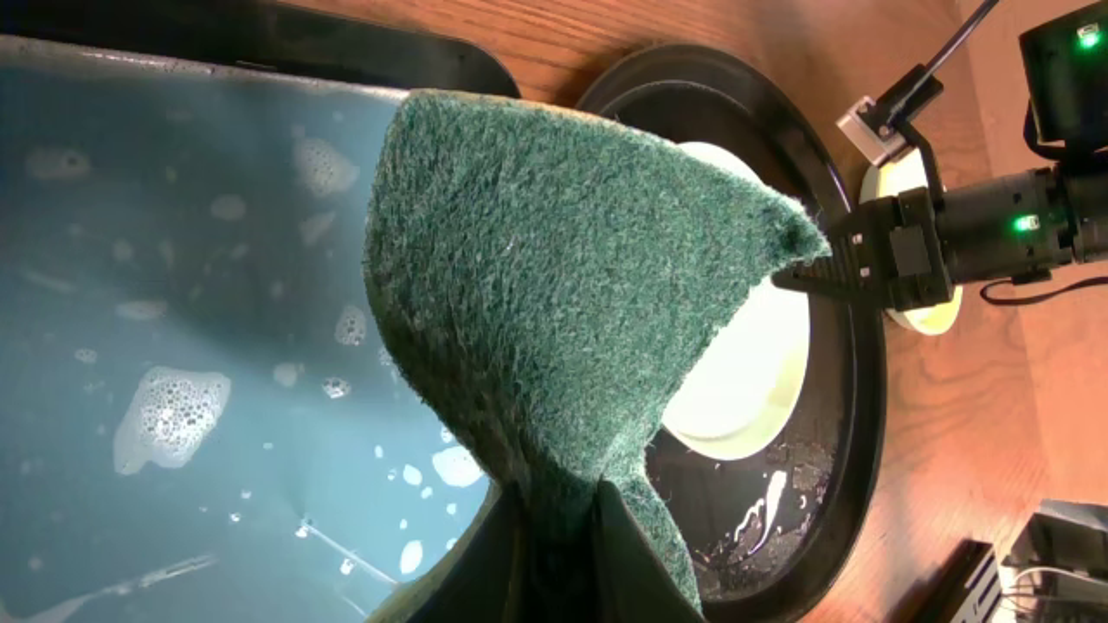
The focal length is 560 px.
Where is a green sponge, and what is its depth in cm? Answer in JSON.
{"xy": [572, 248], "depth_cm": 8.4}
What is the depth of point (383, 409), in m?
0.22
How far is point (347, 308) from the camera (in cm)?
21.5
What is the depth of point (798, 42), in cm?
48.9
